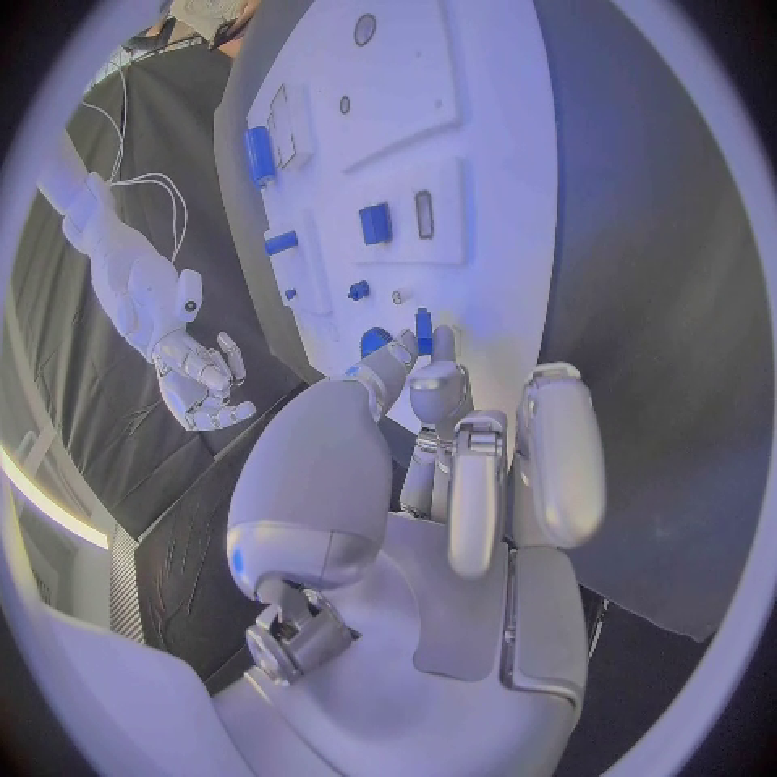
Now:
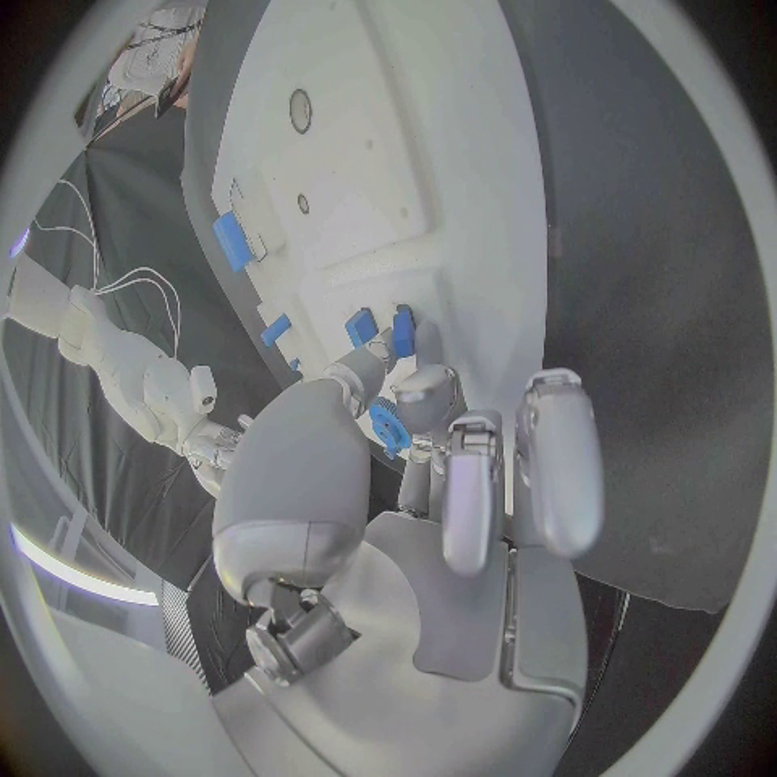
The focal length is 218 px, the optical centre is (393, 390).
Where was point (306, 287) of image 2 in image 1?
[324, 198]
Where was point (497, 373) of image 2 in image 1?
[510, 269]
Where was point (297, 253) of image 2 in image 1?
[323, 161]
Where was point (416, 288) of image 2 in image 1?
[439, 175]
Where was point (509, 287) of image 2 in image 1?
[526, 174]
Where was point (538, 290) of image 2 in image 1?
[552, 177]
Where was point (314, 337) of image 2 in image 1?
[319, 258]
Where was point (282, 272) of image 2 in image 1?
[301, 188]
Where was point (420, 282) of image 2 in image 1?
[443, 168]
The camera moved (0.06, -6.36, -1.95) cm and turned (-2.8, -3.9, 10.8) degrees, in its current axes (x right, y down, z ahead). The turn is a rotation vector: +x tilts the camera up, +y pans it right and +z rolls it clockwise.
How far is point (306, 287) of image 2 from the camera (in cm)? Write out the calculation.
In image 1: (324, 198)
Lens distortion: too large to triangulate
Estimated depth: about 19.3 cm
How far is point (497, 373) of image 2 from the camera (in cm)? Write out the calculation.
In image 1: (510, 269)
Lens distortion: too large to triangulate
Estimated depth: about 11.8 cm
